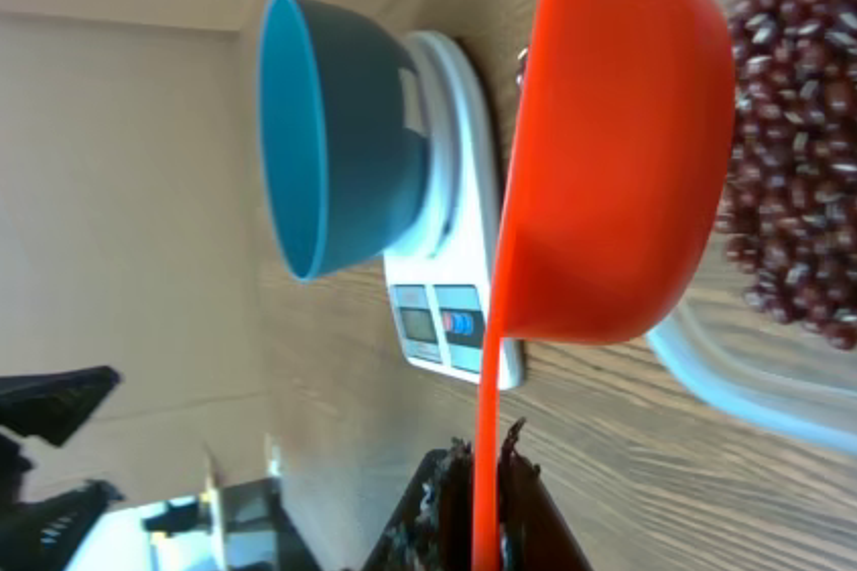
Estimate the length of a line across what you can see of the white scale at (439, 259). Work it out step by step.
Real size ~ 21.4 cm
Edge pixels: (430, 369), (458, 47)
Size in pixels = sqrt((458 - 430)**2 + (369 - 47)**2) = 323 px
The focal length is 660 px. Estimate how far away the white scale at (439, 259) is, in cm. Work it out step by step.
Distance from the camera = focal length * real size / size in pixels = 660 * 21.4 / 323 = 43.7 cm
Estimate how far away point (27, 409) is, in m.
0.424
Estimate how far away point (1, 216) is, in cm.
94.7
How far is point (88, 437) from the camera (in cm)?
102.1
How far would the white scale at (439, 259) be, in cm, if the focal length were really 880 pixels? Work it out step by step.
Distance from the camera = focal length * real size / size in pixels = 880 * 21.4 / 323 = 58.3 cm
